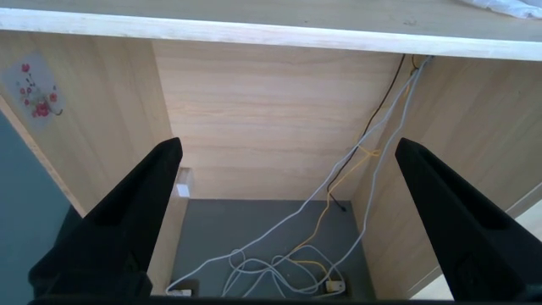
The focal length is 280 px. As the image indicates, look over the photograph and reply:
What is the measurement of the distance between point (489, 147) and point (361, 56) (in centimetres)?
39.1

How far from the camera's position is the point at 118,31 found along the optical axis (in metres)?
0.232

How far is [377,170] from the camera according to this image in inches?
40.82

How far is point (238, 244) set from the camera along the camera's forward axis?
44.06 inches

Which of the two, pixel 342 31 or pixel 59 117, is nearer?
pixel 342 31

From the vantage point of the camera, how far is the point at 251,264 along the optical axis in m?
1.076

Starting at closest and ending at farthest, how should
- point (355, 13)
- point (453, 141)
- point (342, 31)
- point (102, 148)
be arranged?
1. point (342, 31)
2. point (355, 13)
3. point (102, 148)
4. point (453, 141)

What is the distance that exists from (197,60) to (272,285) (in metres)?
0.798

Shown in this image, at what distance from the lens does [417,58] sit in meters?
0.781

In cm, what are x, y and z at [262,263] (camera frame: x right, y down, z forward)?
(-4.7, 38.2, 108.1)

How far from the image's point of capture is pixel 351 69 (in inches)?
32.35

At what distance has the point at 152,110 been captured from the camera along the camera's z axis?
0.751m

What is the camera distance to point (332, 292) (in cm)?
104.4

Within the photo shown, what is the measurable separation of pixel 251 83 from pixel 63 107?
51.5 centimetres

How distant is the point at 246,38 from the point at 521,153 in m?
0.559

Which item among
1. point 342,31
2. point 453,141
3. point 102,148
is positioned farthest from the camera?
point 453,141

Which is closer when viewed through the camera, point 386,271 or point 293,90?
point 293,90

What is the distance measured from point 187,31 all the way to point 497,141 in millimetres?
621

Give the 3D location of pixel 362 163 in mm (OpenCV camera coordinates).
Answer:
(338, 5, 1105)

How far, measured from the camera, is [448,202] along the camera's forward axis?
0.300 ft

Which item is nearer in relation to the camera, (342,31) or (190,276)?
(342,31)

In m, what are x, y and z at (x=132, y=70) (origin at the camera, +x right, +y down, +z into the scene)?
(-0.312, -0.200, 0.620)

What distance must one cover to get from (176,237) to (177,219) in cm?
6.9
